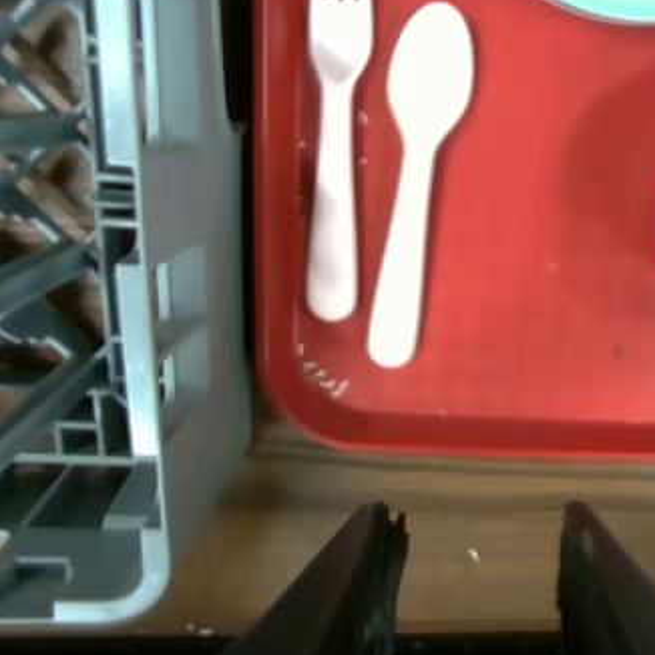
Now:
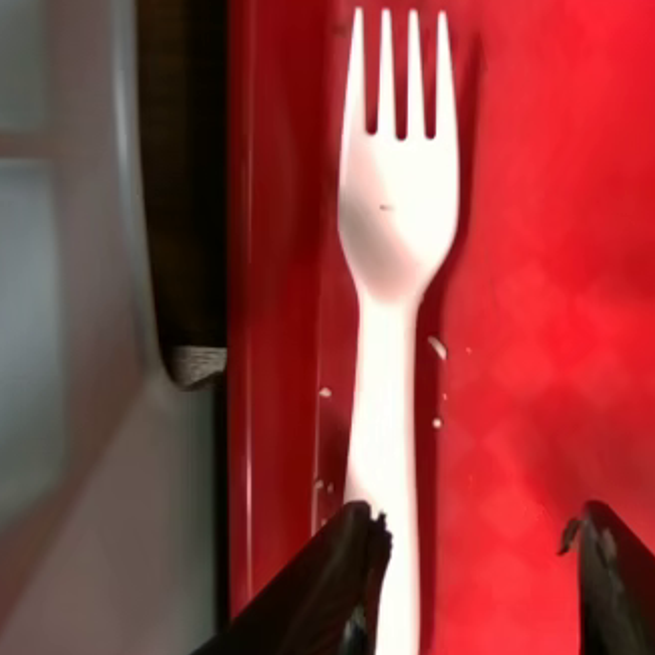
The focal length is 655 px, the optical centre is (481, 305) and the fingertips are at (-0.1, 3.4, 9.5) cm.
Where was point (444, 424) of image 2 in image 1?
[368, 161]
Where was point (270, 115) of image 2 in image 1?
out of view
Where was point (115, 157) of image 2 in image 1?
out of view
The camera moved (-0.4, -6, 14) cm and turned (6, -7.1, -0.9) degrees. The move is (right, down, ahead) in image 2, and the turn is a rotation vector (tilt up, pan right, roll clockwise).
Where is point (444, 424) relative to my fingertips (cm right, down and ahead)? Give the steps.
In image 1: (368, 161)
Lens distortion: small
With the camera's turn undone = (368, 161) rotated by (-6, 7.1, 0.9) degrees = (453, 232)
Disparity in y = 232 - 424 = -192 px
Pixels from centre = 232 - 305 = -73 px
Depth = (focal length * move down - pixels from centre * move ahead) / disparity = (655 * (-6) - (-73) * 14) / (-192) = (-3930 - (-1022)) / (-192) = -2908 / (-192) = 15.1 cm
Right of the camera = (x - centre x) * depth / focal length = (444 - 481) * 15.1 / 655 = -0.9 cm
Down from the camera = (y - centre y) * depth / focal length = (424 - 305) * 15.1 / 655 = 2.7 cm
From the fingertips = (right, down, depth) - fingertips = (-0.9, 2.7, 15.1) - (-0.1, 3.4, 9.5) = (-0.8, -0.7, 5.6) cm
If I closed now, would that point be between the fingertips? no
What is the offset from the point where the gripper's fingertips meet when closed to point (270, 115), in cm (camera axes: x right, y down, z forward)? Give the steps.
In image 1: out of view, so can't triangulate
Estimated depth ≈ 12.9 cm
Right of the camera = (x - centre x) * depth / focal length = (270 - 481) * 12.9 / 655 = -4.2 cm
Down from the camera = (y - centre y) * depth / focal length = (115 - 305) * 12.9 / 655 = -3.7 cm
From the fingertips = (right, down, depth) - fingertips = (-4.2, -3.7, 12.9) - (-0.1, 3.4, 9.5) = (-4.1, -7.1, 3.4) cm
If I closed now, would that point be between the fingertips? no
